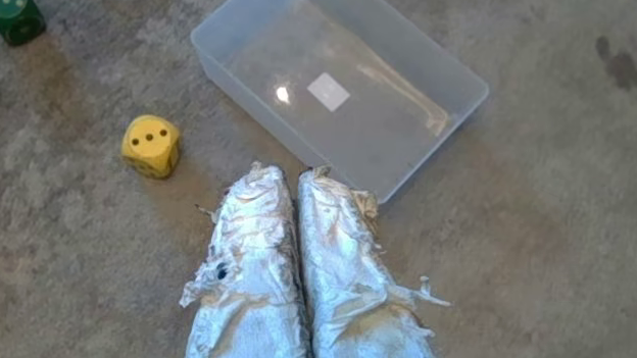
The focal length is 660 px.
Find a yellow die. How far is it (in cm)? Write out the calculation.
Position in the image: (151, 144)
Endpoints: (139, 171), (166, 118)
Size in the image = sqrt((166 - 139)^2 + (171 - 118)^2) = 59 px
Actual size ≈ 6.1 cm
Distance from the camera = focal length * actual size / size in the image = 660 * 6.1 / 59 = 68.2 cm
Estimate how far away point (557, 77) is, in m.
0.75
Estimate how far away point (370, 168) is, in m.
0.72
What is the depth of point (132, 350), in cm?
66.7
